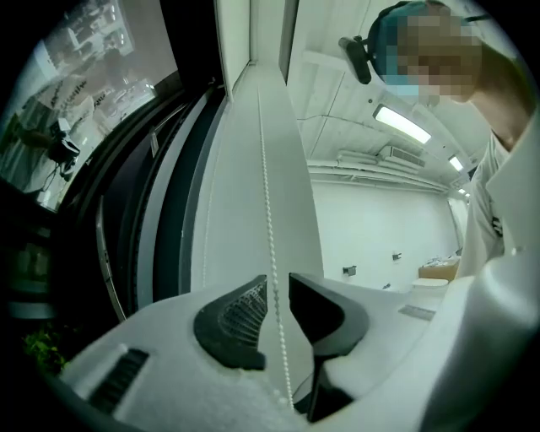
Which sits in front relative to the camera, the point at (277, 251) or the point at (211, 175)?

the point at (277, 251)

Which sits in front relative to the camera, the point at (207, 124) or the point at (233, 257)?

the point at (233, 257)

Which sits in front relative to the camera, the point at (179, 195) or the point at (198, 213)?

the point at (179, 195)

